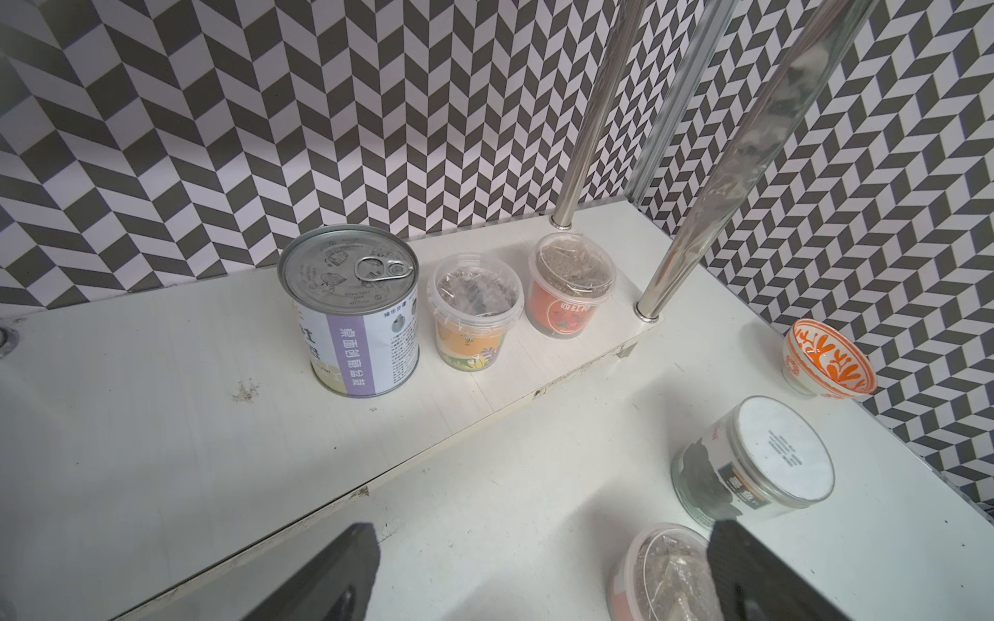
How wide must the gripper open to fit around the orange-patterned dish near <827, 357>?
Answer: 0.120 m
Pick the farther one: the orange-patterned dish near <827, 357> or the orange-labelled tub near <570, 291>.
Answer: The orange-patterned dish
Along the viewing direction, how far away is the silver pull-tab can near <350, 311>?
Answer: 0.190 m
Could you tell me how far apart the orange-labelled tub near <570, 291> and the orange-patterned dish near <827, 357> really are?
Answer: 0.435 m
